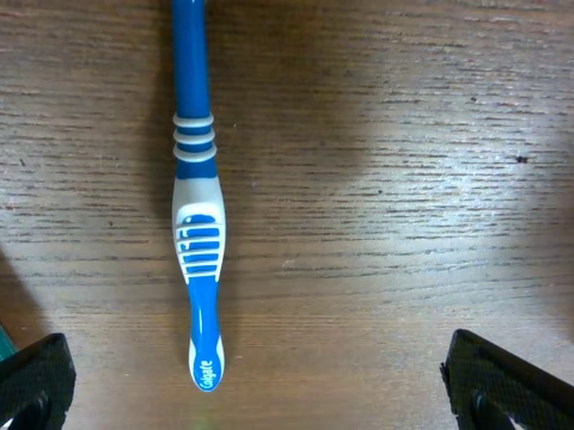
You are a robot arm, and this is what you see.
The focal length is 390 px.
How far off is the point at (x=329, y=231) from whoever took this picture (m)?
0.116
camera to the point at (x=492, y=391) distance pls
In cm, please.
7.9
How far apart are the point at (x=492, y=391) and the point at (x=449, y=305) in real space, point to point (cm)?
7.3
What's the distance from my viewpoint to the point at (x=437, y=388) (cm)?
20.1
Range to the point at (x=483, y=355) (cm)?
8.2
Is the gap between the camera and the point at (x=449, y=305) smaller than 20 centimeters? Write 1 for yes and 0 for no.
1
